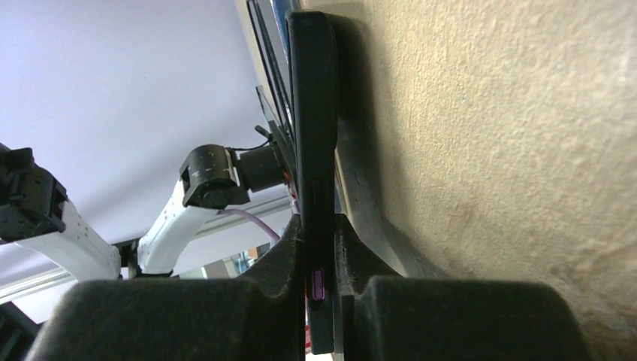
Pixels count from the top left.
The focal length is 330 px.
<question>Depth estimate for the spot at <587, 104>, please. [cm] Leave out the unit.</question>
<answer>3.9</answer>
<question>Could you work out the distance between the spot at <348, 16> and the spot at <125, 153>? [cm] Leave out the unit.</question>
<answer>73.6</answer>
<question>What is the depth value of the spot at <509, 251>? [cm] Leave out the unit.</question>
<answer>6.3</answer>
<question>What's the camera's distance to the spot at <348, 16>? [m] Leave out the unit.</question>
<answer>0.102</answer>
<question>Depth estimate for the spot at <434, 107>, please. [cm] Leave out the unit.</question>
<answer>7.3</answer>
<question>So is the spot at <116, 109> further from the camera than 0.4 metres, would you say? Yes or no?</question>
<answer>Yes</answer>
